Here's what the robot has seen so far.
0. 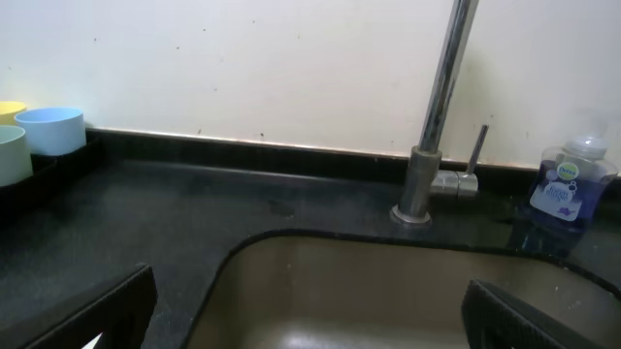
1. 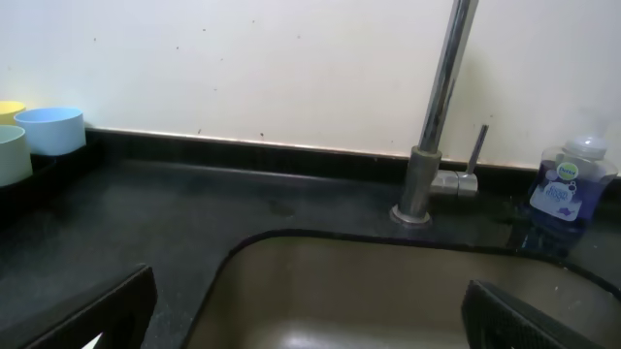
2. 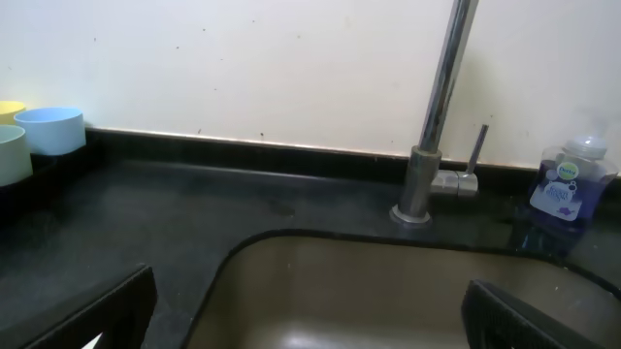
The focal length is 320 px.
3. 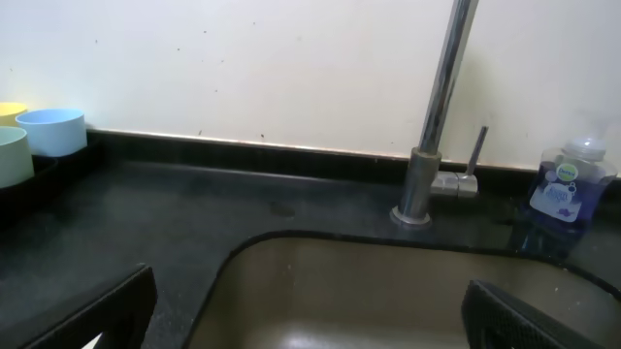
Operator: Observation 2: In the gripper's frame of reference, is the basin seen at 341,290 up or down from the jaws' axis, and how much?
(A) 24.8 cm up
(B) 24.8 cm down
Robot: B
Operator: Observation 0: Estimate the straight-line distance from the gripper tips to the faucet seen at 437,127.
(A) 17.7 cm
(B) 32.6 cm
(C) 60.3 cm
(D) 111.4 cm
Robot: B
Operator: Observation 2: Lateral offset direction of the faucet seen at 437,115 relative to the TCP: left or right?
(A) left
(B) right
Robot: B
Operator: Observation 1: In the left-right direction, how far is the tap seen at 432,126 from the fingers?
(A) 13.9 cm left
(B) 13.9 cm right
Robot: B
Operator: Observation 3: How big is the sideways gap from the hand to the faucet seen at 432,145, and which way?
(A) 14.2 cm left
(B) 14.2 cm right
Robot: B
